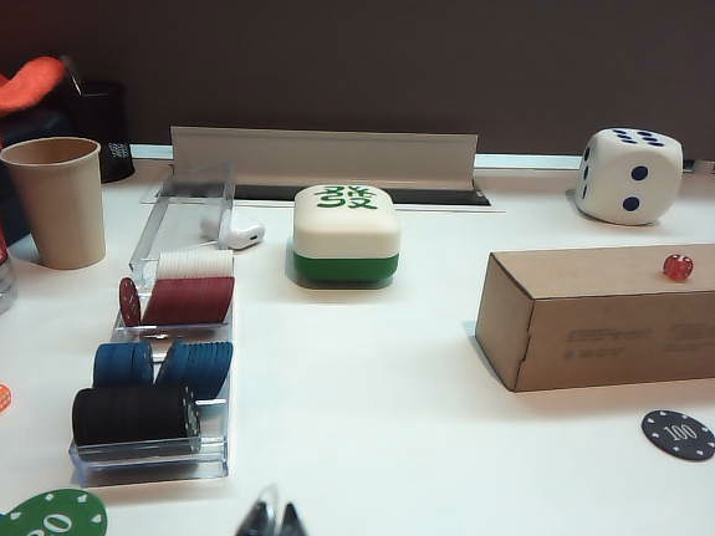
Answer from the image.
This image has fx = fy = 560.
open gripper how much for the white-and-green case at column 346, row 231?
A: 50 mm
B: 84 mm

B

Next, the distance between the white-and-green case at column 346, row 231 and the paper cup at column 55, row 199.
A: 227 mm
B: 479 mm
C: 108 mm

A

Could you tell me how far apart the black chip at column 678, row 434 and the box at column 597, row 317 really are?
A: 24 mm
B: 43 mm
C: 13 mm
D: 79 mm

D

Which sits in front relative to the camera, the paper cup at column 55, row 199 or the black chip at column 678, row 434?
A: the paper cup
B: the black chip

B

